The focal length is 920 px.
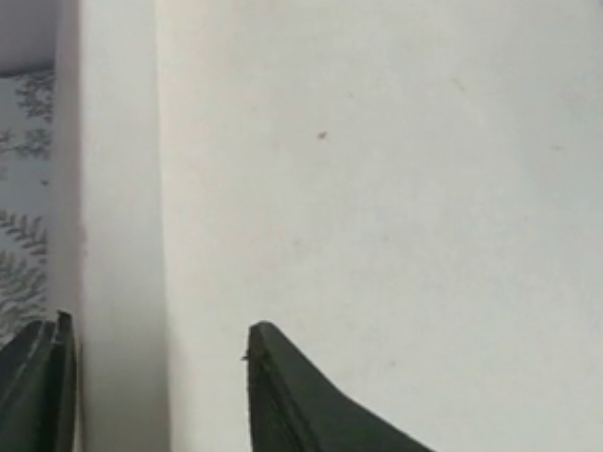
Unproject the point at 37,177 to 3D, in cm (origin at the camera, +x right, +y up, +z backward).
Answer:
(-13.2, 2.4, -43.9)

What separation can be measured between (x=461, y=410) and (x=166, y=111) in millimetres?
86

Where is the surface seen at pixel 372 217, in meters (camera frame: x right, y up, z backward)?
(0.014, 0.002, -0.198)

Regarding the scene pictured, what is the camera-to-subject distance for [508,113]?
0.722 ft

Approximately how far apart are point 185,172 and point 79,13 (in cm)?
3.9

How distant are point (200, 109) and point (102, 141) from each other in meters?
0.04

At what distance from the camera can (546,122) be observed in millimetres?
223

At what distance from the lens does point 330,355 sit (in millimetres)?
186

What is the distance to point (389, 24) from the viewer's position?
21.6 centimetres

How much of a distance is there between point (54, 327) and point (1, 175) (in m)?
0.32

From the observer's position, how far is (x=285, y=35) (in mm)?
204

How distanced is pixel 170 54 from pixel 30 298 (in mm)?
259

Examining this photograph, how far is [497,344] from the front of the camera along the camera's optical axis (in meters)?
0.20

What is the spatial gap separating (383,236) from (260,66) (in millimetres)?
45

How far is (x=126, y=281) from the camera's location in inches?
5.79

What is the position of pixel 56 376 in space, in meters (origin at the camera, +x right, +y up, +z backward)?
(-0.035, -0.021, -0.126)

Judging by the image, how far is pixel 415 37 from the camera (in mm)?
218

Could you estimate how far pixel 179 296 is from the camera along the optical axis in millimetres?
174

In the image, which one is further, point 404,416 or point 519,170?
point 519,170
